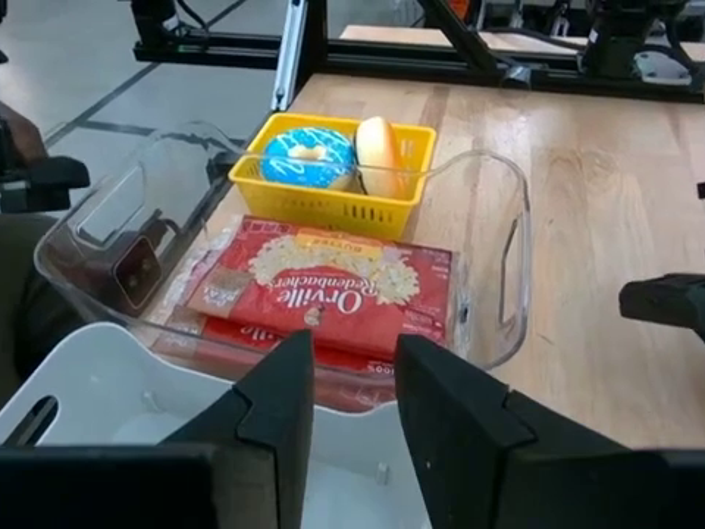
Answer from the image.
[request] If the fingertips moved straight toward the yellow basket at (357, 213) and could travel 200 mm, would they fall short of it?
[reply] Yes.
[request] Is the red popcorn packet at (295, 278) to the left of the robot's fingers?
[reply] Yes.
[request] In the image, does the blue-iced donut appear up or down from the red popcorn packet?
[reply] Up.
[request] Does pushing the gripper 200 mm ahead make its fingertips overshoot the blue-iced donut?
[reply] No.
